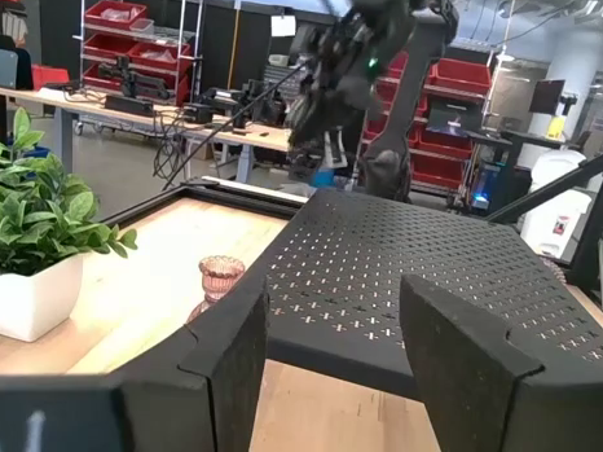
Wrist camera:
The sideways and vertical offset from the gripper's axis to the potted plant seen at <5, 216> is 22 centimeters left and 4 centimeters down.
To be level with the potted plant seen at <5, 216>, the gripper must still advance 18 centimeters.
